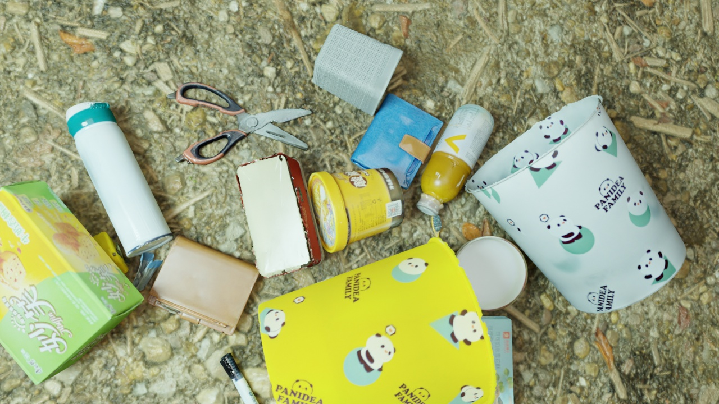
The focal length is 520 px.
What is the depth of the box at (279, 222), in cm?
73.8
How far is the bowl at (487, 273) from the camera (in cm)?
79.9
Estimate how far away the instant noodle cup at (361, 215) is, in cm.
76.0
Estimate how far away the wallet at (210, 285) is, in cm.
74.0
